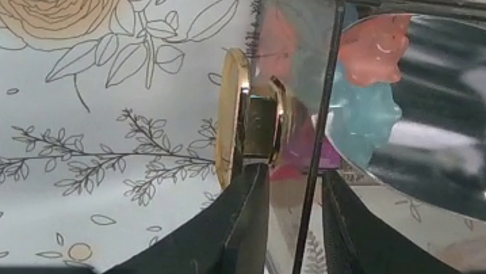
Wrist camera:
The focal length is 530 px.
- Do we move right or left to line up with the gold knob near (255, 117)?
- left
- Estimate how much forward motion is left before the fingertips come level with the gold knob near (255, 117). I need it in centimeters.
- 1.5 centimeters
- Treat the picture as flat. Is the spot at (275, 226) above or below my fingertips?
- below
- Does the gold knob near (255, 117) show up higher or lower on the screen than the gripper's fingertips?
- higher
